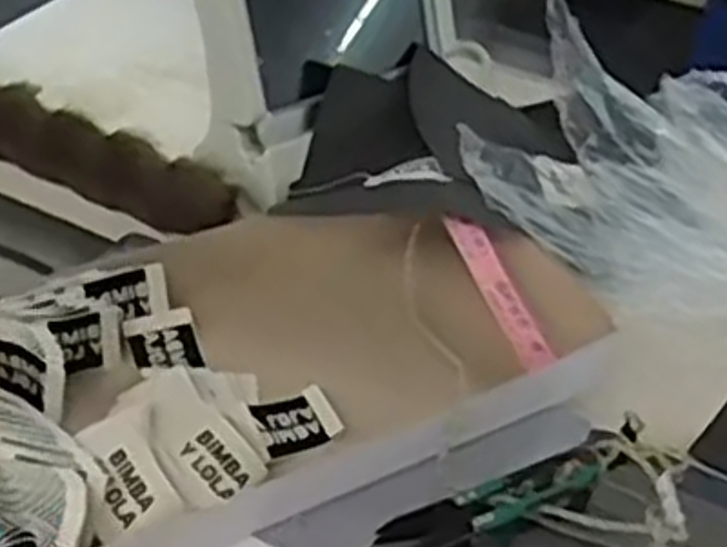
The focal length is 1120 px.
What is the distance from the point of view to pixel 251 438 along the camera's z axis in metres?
0.504

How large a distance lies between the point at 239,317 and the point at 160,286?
4.2cm

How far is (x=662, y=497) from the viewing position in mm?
496

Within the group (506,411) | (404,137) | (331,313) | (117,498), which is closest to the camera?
(117,498)

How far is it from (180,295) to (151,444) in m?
0.102

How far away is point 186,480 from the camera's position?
47.1cm

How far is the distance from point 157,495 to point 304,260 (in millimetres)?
160

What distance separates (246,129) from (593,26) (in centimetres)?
207.3

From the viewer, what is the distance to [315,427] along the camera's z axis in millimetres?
518

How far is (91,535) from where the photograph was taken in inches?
17.90

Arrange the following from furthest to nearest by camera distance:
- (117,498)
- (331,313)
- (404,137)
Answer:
(404,137) → (331,313) → (117,498)

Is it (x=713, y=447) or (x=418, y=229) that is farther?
(x=418, y=229)

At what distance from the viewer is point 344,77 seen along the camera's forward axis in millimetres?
641

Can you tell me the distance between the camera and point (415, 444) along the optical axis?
495mm

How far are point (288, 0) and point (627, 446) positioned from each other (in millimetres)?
343

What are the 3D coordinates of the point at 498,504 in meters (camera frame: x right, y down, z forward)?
(0.060, 0.102, 0.492)

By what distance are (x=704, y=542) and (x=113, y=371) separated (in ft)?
0.917

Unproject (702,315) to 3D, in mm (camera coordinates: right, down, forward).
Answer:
(169, 21, 555)

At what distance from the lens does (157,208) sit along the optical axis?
63.9 cm

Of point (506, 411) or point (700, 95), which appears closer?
point (506, 411)

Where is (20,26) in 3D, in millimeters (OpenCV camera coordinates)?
(-277, -200, 911)

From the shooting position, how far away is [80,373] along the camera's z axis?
0.532 m

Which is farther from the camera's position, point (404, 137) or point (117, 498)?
point (404, 137)
